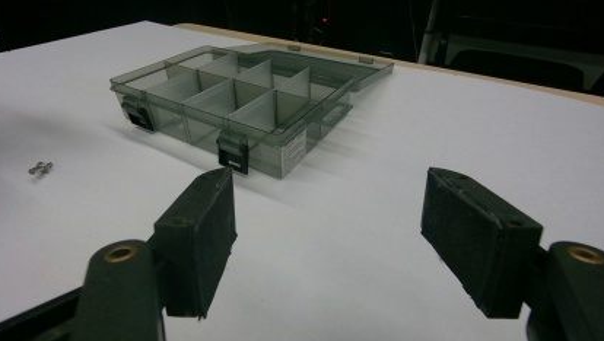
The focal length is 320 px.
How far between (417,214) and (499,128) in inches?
6.40

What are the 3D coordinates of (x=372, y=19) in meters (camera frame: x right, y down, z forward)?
(0.408, -0.871, 1.817)

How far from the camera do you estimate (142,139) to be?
0.290 meters

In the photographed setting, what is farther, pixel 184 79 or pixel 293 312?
pixel 184 79

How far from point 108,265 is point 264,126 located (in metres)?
0.228

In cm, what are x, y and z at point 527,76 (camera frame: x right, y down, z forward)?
(72.8, -30.4, 101.4)

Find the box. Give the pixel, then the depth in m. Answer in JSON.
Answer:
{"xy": [234, 96], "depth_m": 0.304}

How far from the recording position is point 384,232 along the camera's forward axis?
0.672ft

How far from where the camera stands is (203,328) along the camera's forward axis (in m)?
0.155

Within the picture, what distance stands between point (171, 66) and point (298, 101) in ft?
0.515

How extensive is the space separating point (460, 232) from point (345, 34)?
2069 millimetres

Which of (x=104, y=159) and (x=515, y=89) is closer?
(x=104, y=159)

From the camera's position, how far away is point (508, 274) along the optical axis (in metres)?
0.069

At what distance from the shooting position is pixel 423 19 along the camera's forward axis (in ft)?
5.548

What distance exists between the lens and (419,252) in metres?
0.192

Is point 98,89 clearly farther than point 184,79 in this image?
Yes

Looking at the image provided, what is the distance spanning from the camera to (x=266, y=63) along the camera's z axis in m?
0.337

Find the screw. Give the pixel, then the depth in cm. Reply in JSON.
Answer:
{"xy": [41, 168], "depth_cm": 24.9}

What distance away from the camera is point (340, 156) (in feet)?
0.888
